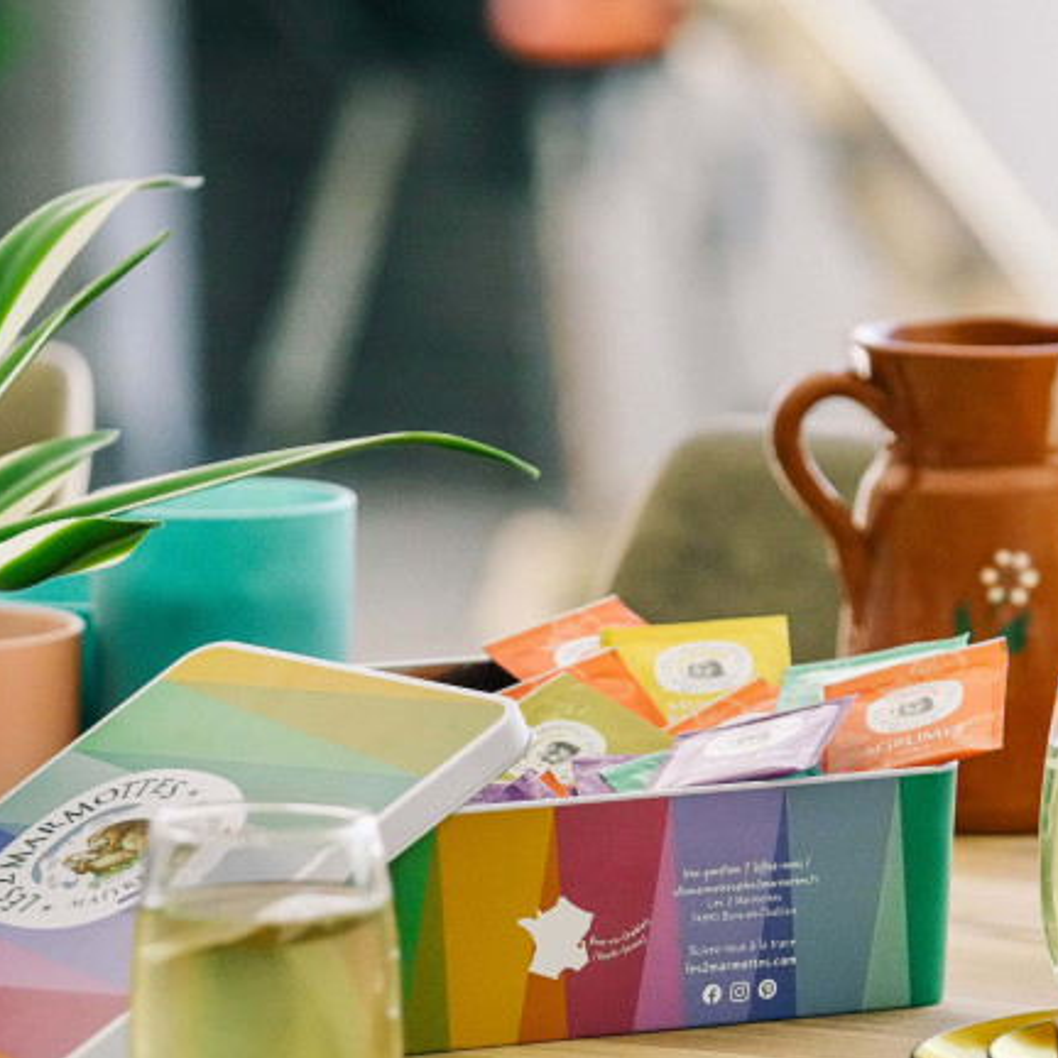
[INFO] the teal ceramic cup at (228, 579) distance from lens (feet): 4.6
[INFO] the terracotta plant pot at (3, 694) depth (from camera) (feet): 4.5
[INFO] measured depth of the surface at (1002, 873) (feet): 4.7
